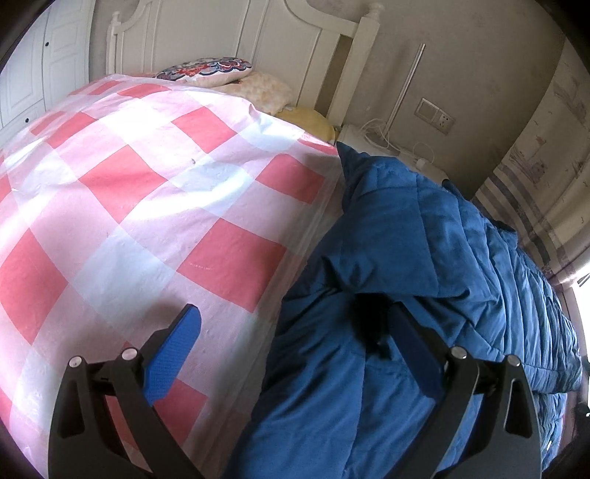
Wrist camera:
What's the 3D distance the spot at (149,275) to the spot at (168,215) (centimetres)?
4.6
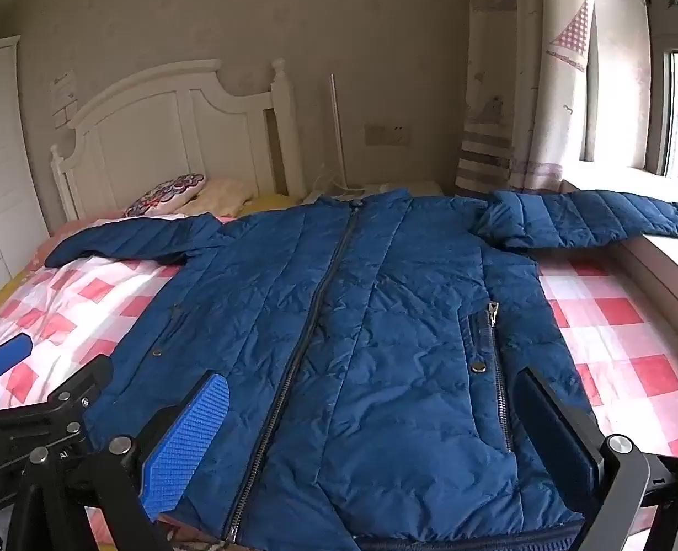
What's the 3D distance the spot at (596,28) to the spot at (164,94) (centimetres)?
156.4
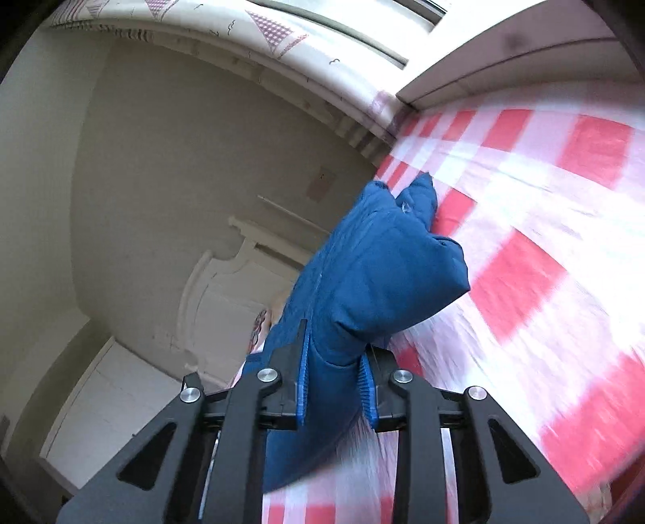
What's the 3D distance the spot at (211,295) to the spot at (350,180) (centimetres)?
111.4
